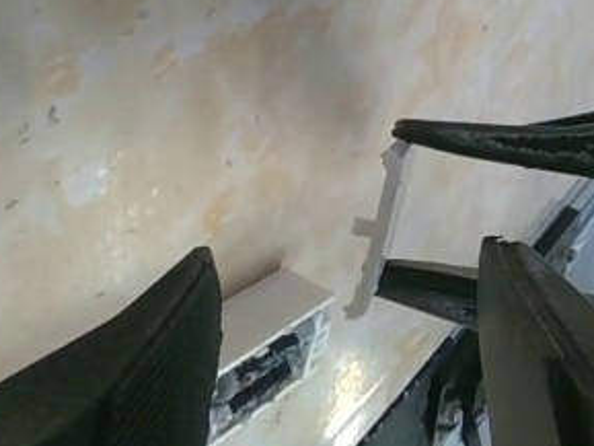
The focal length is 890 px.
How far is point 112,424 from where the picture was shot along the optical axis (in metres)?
0.084

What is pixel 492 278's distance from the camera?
5.51 inches

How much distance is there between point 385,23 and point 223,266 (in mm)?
91

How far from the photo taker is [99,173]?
0.196m

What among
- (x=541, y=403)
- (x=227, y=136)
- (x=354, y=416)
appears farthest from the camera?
(x=354, y=416)

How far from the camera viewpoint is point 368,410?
0.432 meters

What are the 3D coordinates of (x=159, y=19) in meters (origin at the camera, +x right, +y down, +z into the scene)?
(-0.029, -0.044, 0.189)

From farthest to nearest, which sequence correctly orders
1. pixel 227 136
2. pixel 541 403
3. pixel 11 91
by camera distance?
pixel 227 136
pixel 11 91
pixel 541 403

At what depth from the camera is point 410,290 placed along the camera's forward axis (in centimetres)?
19.0

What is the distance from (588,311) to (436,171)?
0.848 feet

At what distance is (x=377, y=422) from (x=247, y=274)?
204 millimetres

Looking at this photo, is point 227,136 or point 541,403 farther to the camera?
point 227,136

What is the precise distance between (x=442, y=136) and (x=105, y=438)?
0.401ft

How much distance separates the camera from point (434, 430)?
0.513 m

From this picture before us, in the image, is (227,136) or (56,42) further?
(227,136)

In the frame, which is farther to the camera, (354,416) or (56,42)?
(354,416)

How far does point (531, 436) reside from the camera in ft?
0.348

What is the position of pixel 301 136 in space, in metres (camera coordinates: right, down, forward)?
(0.002, -0.026, 0.263)

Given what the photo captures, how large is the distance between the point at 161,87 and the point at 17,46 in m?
0.044

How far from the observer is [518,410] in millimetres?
114

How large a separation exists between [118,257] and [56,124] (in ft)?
0.151

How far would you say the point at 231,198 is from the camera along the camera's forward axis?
24.5cm

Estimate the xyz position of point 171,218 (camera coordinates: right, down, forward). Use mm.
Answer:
(-31, -2, 226)
